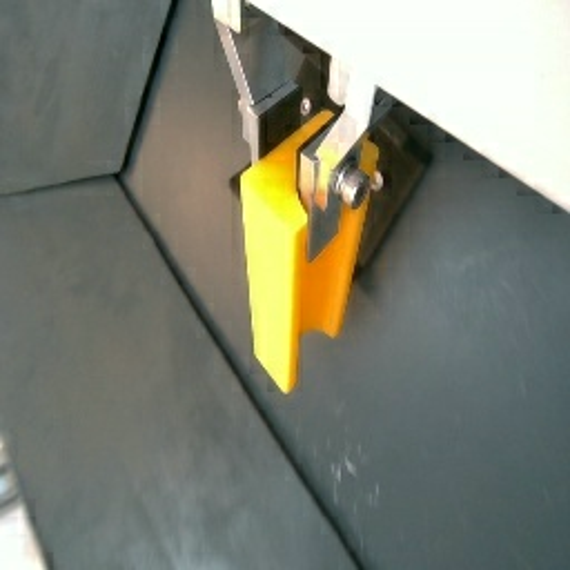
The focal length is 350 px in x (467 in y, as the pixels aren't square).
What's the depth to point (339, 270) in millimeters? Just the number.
177
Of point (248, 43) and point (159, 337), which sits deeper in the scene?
point (159, 337)
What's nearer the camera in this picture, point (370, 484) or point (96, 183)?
point (370, 484)
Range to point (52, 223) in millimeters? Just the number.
418
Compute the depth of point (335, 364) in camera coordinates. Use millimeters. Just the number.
296
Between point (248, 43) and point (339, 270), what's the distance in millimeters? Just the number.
91
